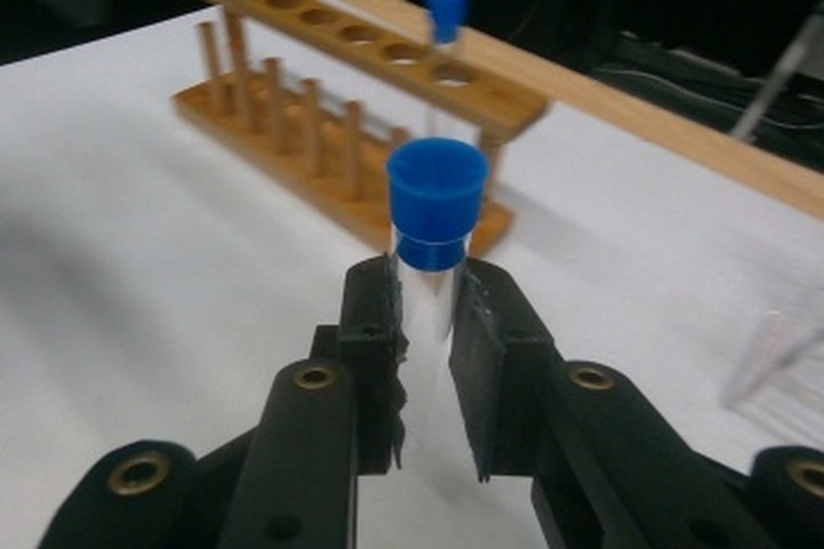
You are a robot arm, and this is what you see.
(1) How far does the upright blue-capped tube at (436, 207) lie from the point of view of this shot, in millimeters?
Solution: About 62 millimeters
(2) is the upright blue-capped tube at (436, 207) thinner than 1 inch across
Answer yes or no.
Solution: Yes
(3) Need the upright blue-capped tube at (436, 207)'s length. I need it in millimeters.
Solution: About 19 millimeters
